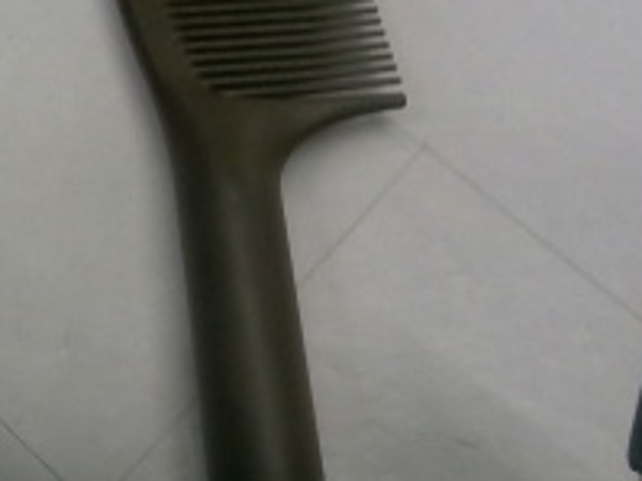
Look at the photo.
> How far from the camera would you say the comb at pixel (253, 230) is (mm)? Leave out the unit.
125
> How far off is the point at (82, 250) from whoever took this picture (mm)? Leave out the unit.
128
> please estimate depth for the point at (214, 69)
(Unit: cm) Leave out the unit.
13.4
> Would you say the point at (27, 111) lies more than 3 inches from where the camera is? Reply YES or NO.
YES
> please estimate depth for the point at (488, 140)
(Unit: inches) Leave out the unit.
5.7
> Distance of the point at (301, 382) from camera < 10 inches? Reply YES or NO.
YES
